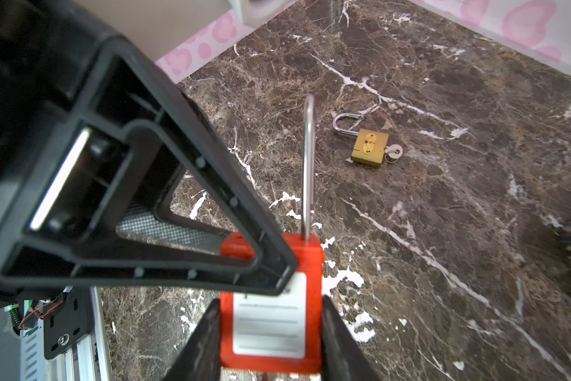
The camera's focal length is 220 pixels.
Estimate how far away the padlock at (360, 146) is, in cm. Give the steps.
Real size ~ 4.8 cm
Opposite edges: (352, 159), (371, 130)
Size in the image = sqrt((371 - 352)**2 + (159 - 130)**2) = 35 px
Depth = focal length * real size / size in the image = 220 * 4.8 / 35 = 30.2 cm
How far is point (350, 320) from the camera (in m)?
0.247
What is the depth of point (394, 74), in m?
0.361
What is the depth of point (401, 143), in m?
0.313
